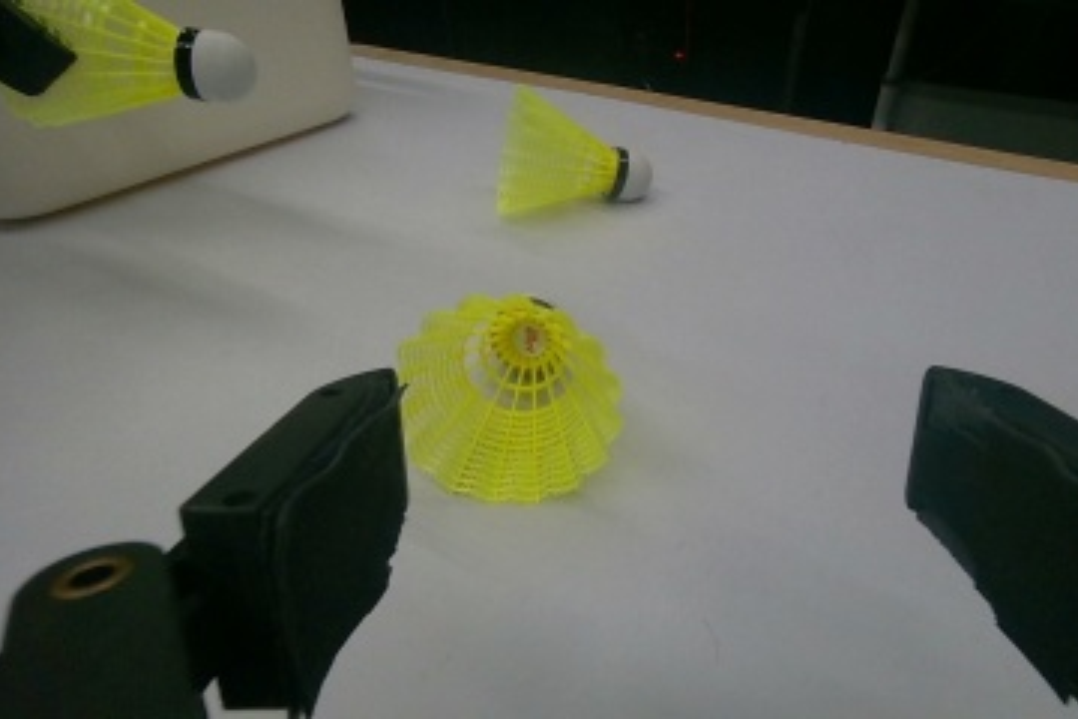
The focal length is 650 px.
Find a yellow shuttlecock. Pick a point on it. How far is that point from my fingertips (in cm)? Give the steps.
Where the fingertips would meet: pixel (652, 397), depth ≈ 11.2 cm
Yellow shuttlecock: pixel (510, 411), depth ≈ 21.4 cm
Forward = object depth - fingertip depth = 21.4 - 11.2 = 10.2 cm
Right of the fingertips ≈ -3.8 cm
Down from the fingertips ≈ 1.1 cm
Total distance = √(forward² + right² + down²) = √(10.2² + (-3.8)² + 1.1²) = 10.9 cm
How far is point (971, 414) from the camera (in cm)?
8.4
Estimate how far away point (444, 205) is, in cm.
35.3
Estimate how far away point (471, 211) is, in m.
0.347
